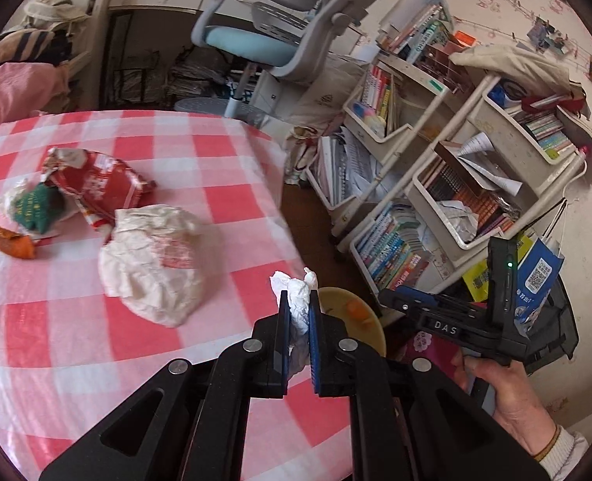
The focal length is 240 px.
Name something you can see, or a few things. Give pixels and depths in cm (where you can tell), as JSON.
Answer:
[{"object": "white paper wrapper", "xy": [156, 265], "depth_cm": 15.4}, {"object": "red snack bag", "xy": [98, 179], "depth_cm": 17.7}, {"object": "green packet", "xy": [33, 210]}, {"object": "yellow bin", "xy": [359, 323]}, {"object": "crumpled white tissue", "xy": [295, 292], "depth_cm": 11.8}, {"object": "orange scrap", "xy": [14, 245]}]

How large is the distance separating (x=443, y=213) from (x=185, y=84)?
1.371m

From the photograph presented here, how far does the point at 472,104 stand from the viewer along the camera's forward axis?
17.06 inches

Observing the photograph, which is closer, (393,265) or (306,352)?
(306,352)

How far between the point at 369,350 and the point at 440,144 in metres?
0.583

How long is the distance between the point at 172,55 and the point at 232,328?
1602mm

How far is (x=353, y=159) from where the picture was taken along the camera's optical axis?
0.857m

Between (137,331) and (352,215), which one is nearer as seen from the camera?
(137,331)

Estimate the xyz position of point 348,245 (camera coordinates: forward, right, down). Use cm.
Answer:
(87.0, 19.3, 2.0)

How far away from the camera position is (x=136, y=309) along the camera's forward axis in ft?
0.478

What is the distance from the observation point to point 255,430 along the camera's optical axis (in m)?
0.122

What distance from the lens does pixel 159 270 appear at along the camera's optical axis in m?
0.155

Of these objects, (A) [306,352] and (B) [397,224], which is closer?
(A) [306,352]

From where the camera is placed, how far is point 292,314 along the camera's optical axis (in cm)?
10.9

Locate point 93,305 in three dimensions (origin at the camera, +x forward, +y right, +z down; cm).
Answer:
(13.4, -15.8, 5.2)

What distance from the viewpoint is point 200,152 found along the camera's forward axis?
28.9cm

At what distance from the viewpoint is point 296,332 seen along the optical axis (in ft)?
0.341

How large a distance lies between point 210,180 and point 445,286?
62.1 centimetres
